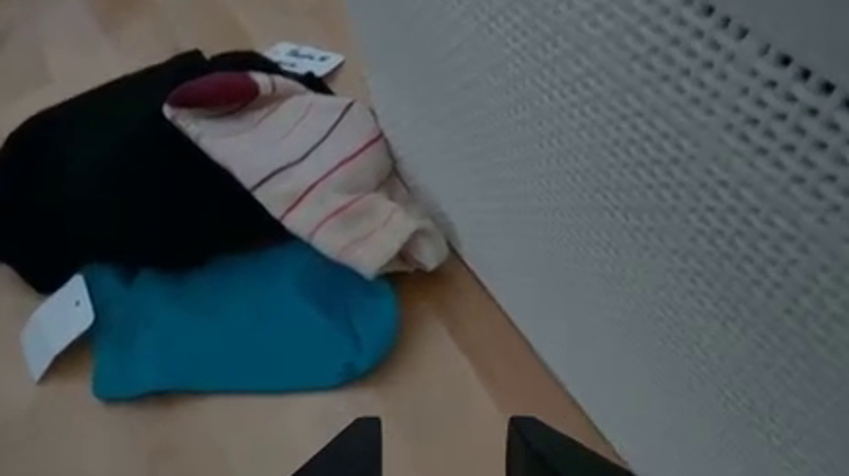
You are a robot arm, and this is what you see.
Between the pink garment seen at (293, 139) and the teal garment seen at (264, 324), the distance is 95 mm.
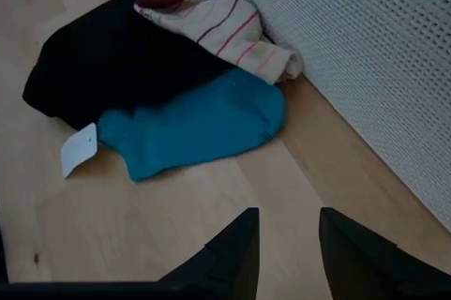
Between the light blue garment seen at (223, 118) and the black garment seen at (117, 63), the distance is 106 mm.
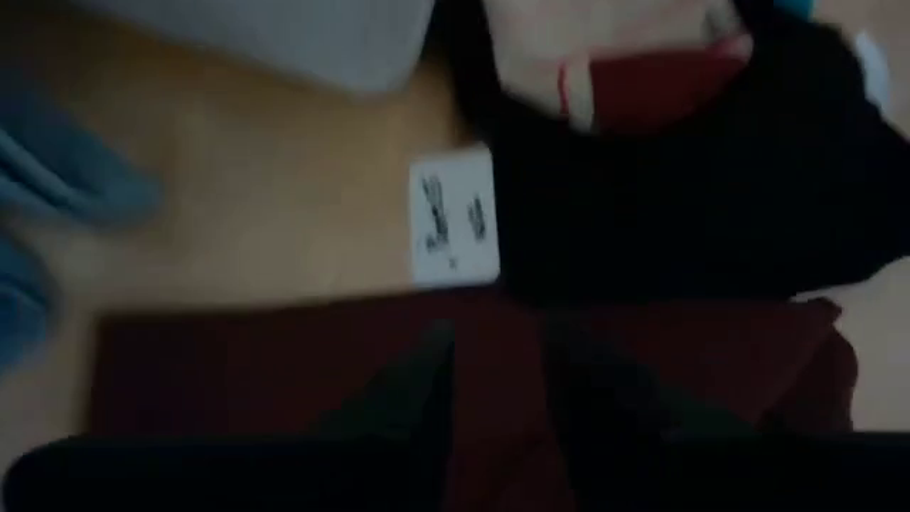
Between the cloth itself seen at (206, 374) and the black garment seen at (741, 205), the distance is 195 mm.
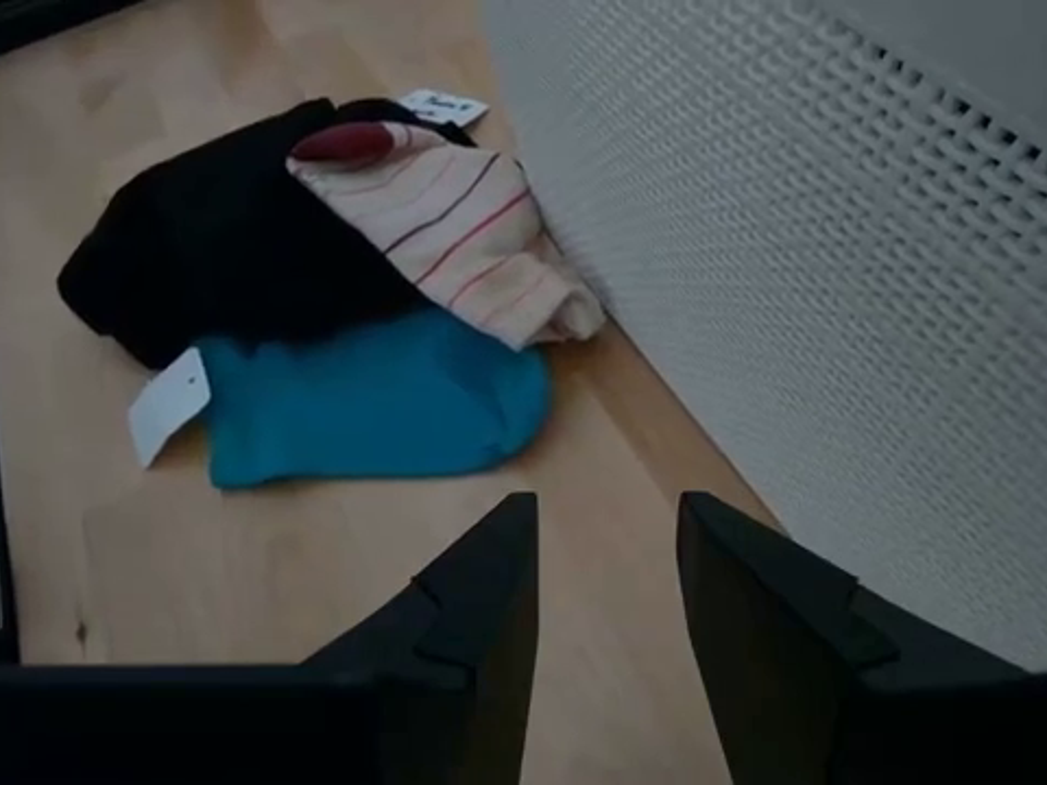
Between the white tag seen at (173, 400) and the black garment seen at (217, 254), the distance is 69 mm.
